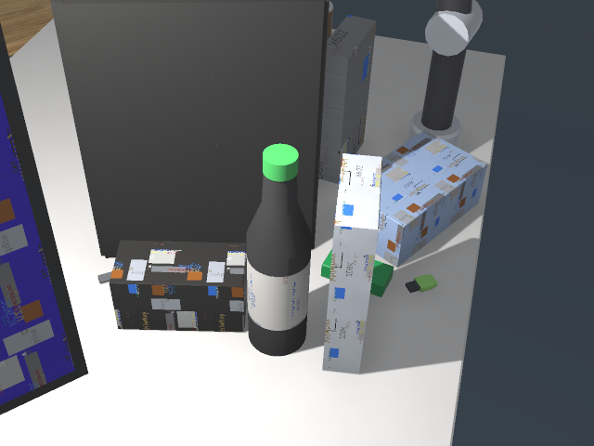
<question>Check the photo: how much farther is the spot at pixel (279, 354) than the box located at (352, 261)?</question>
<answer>4.5 in</answer>
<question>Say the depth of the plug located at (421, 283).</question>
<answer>33.1 in</answer>
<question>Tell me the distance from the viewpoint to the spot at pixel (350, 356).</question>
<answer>29.2 in</answer>
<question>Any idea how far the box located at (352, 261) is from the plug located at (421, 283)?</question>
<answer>8.2 in</answer>
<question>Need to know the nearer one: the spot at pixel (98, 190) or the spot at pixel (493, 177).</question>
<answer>the spot at pixel (98, 190)</answer>
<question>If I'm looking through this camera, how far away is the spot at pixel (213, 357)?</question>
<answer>30.3 in</answer>
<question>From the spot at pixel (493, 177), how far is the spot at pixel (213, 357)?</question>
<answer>61.6 in</answer>
